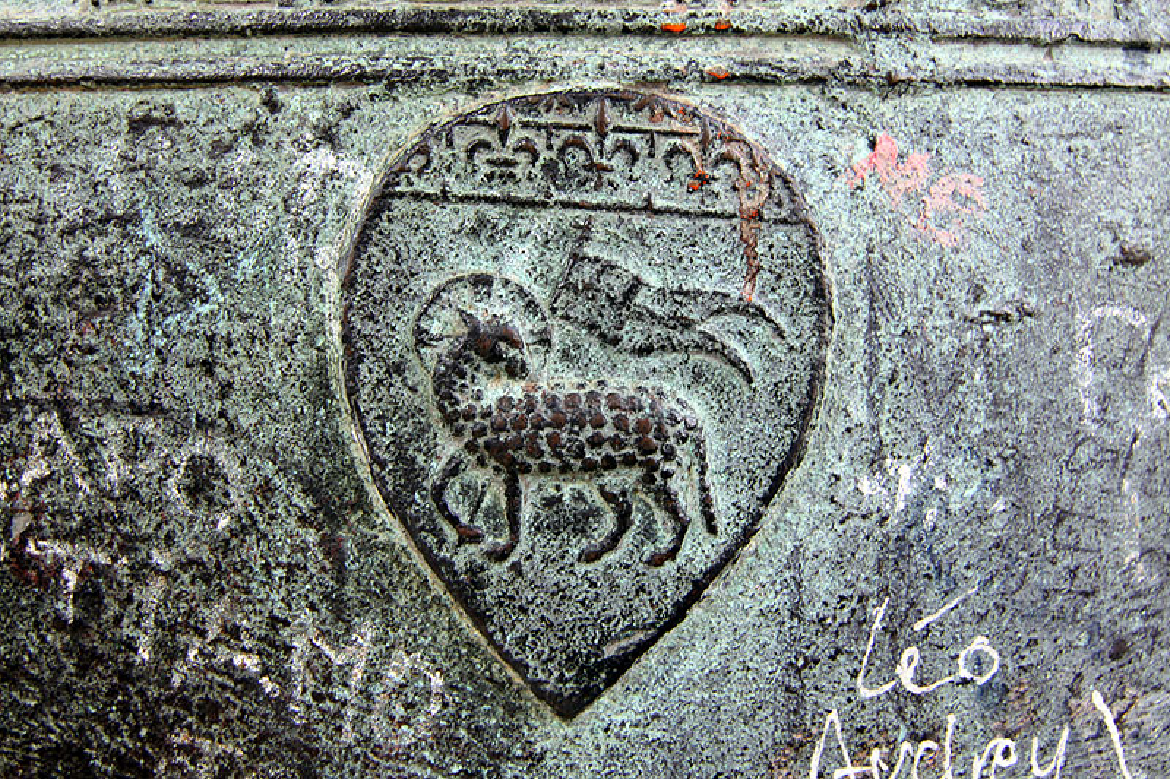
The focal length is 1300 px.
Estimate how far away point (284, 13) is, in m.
0.542
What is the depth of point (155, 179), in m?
0.536
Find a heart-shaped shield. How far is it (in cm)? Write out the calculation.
Pixel: (581, 367)
Edge pixels: (563, 713), (598, 95)
Size in the image = √((598 - 563)² + (713 - 95)²) = 619 px
Real size ≈ 25.0 cm
Distance from the camera = focal length × real size / size in the image = 1300 × 25.0 / 619 = 52.5 cm
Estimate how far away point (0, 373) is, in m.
0.531
